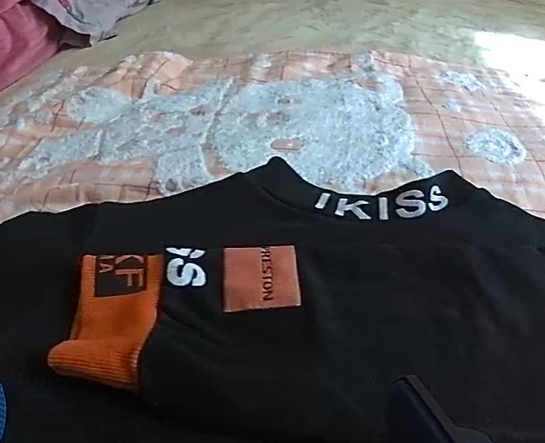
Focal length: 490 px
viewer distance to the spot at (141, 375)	20.4 cm
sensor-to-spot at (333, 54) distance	60.1 cm
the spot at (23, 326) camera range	23.9 cm
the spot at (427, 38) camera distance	68.1 cm
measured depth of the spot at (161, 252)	28.4 cm
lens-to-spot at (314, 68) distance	55.5 cm
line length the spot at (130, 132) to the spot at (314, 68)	23.7 cm
